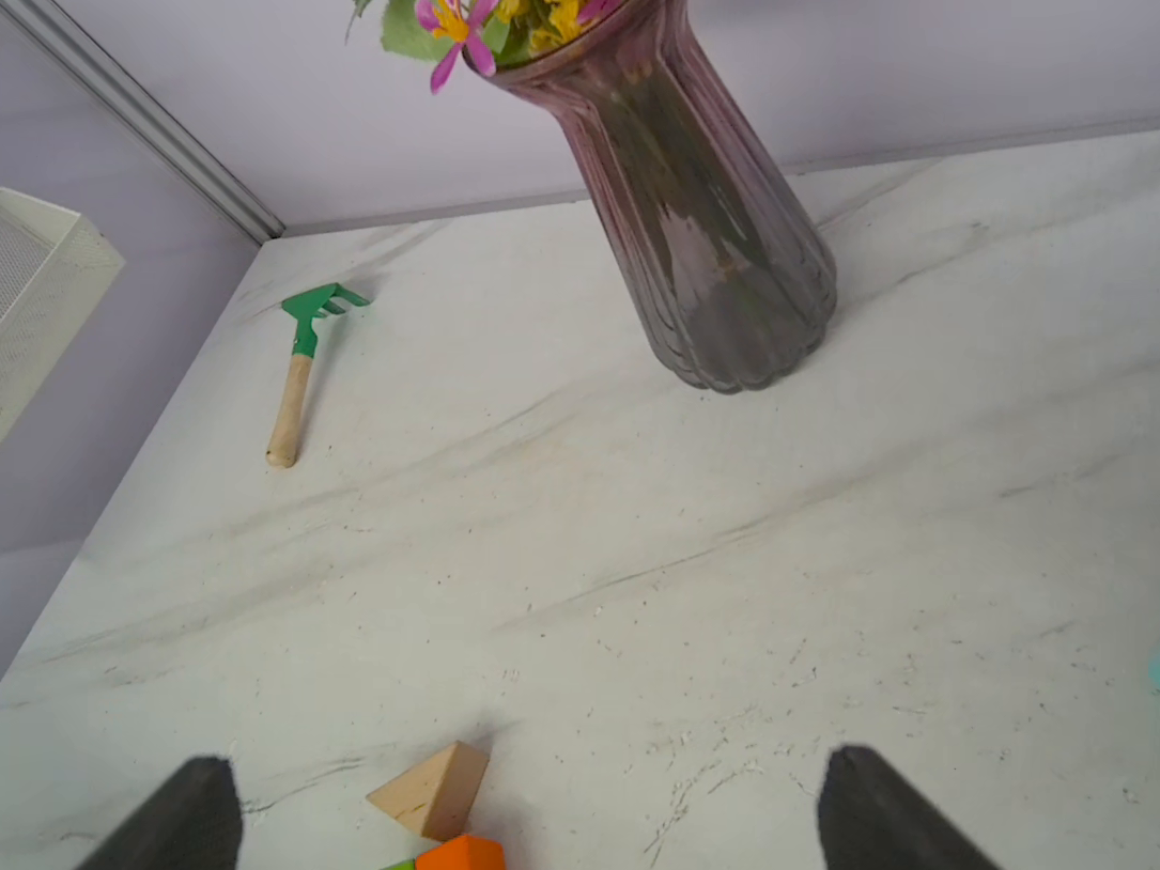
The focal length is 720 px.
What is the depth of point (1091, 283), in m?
0.322
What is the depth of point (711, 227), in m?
0.315
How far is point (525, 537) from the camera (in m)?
0.418
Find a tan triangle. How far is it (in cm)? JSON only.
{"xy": [429, 798], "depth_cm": 33.3}
